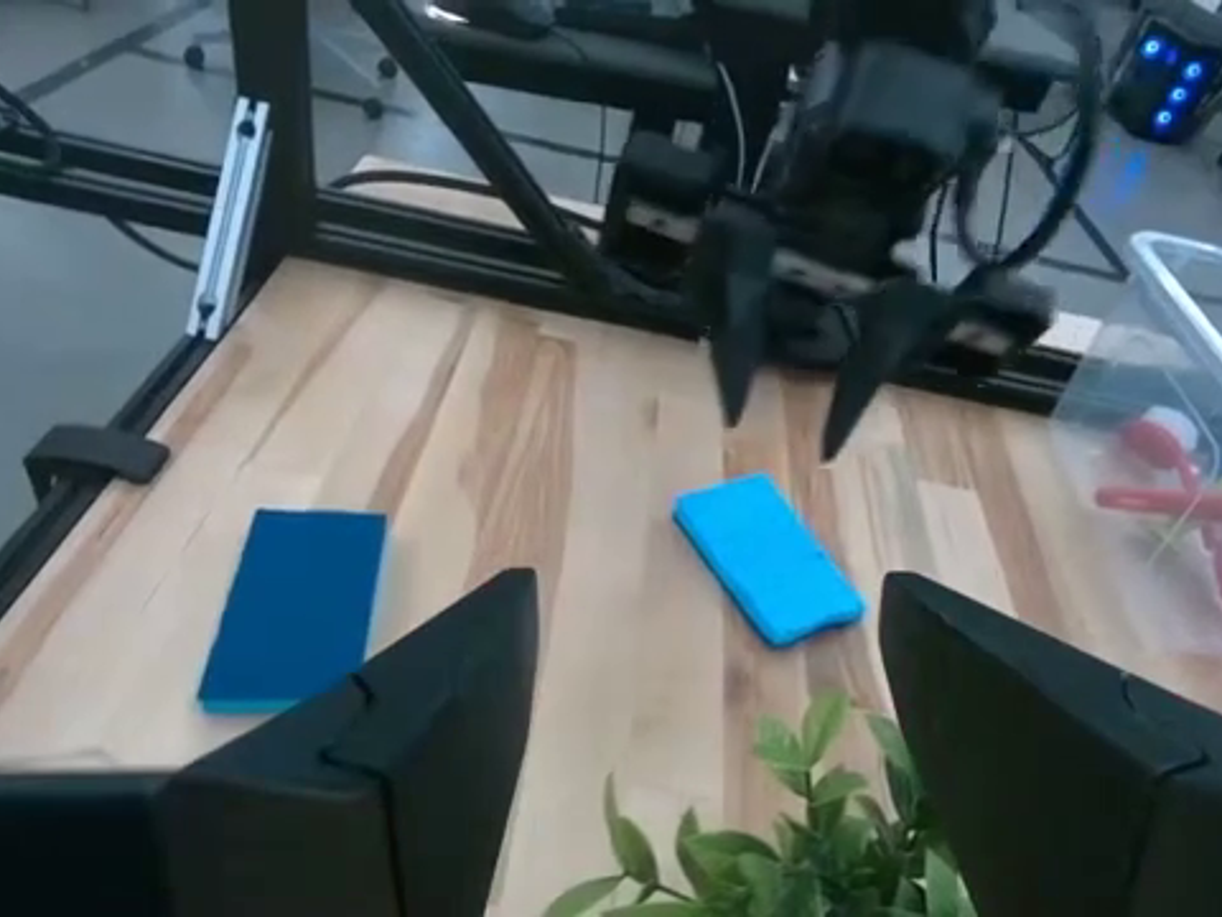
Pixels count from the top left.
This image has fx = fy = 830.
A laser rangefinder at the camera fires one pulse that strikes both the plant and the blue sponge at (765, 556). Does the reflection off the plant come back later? no
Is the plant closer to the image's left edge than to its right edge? no
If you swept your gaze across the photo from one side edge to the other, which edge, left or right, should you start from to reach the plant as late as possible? left
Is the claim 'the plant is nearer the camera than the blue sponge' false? no
